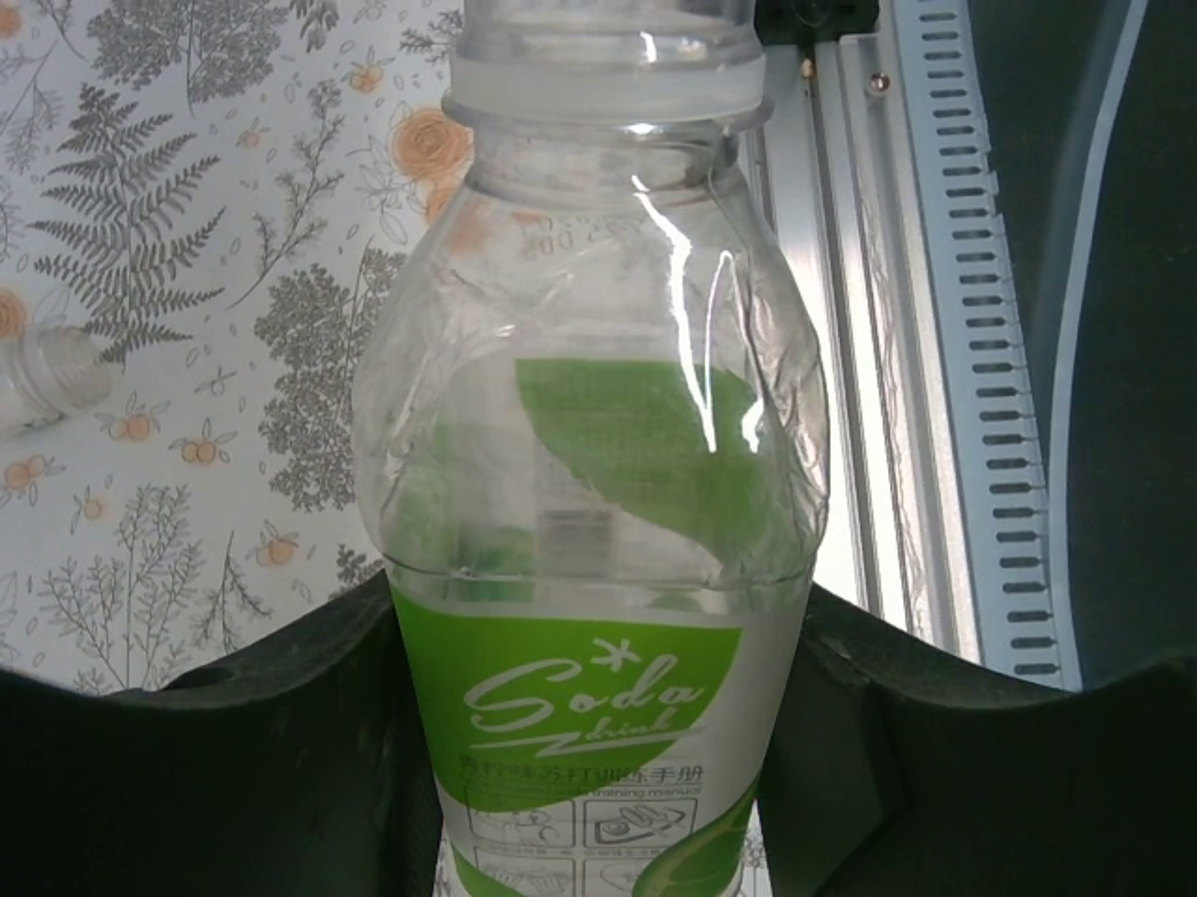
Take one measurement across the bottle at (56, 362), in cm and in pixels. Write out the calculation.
Physical span ~ 4.1 cm
Opposite edges: (56, 327), (56, 419)
Span in the image = 419 - 327 = 92 px
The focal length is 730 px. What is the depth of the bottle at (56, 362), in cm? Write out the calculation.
Distance from the camera = focal length * physical span / span in the image = 730 * 4.1 / 92 = 32.5 cm
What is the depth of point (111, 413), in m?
0.348
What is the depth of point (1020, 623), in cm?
31.4
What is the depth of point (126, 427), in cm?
34.7
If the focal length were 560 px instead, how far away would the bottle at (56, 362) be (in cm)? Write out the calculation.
Distance from the camera = focal length * physical span / span in the image = 560 * 4.1 / 92 = 25.0 cm
